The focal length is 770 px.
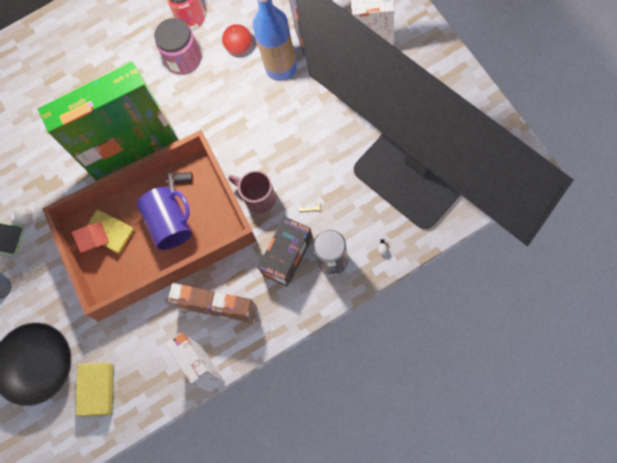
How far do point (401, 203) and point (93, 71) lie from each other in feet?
2.60

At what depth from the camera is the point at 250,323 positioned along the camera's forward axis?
1.61 meters

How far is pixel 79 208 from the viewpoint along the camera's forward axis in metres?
1.71

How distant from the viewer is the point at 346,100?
5.254ft

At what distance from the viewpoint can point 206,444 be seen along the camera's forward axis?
2.31 meters

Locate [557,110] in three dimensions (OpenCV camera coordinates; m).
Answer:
(0.814, -0.395, 2.523)

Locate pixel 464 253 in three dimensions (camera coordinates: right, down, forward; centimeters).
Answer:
(48.6, 6.8, 241.3)

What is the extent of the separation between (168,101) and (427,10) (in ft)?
2.09

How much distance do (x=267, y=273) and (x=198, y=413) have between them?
3.031 feet

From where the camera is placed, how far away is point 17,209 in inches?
66.64

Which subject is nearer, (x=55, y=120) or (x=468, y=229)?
(x=55, y=120)

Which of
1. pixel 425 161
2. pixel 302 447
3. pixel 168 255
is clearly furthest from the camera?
pixel 302 447

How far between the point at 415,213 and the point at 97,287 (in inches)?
27.49

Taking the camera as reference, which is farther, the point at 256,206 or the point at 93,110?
the point at 256,206

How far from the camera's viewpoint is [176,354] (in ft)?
4.71

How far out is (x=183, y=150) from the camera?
66.71 inches

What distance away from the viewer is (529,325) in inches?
91.80

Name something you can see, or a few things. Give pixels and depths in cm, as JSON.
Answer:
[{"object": "sponge", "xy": [114, 231], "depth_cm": 167.0}]
